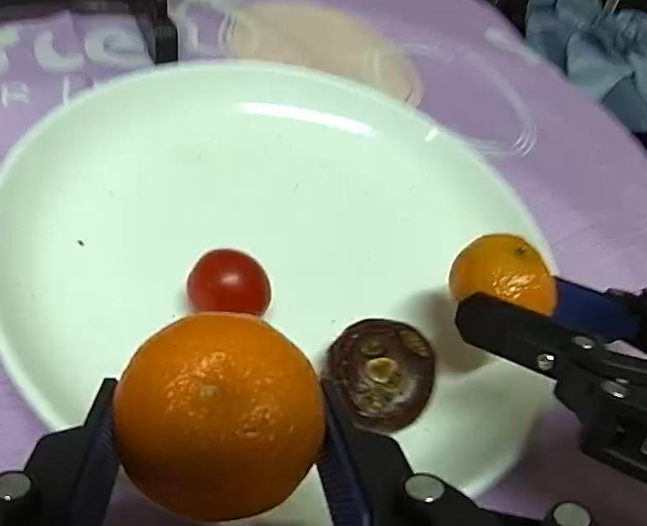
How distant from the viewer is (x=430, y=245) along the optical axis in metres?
0.262

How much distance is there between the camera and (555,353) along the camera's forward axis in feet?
0.465

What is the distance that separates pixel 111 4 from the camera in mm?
358

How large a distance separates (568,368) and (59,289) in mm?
180

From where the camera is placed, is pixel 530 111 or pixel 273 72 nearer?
pixel 273 72

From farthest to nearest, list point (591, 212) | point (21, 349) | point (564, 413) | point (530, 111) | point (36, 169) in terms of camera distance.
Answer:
point (530, 111), point (591, 212), point (564, 413), point (36, 169), point (21, 349)

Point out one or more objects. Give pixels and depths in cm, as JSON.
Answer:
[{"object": "large tangerine", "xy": [219, 427], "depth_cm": 8.7}, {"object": "dark brown fruit", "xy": [378, 373], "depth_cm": 17.3}, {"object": "smaller tangerine", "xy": [499, 268], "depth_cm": 17.6}, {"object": "white plate", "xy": [132, 164], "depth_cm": 23.6}, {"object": "cherry tomato", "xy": [228, 281], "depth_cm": 17.7}]

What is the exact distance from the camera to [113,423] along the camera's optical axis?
93mm

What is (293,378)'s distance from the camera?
9.8 cm

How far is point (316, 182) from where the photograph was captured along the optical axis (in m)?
0.269

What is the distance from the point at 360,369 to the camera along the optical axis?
6.81 inches

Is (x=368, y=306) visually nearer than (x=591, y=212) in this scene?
Yes

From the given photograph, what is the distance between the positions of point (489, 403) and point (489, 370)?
0.064 feet

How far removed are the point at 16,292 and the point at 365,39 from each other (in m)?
0.342

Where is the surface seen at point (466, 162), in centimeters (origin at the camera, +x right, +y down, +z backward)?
(8.2, -5.5, -27.7)

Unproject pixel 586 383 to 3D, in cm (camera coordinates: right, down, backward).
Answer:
(7.4, 3.2, -12.6)

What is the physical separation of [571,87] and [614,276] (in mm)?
287

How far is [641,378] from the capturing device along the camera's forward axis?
0.121m
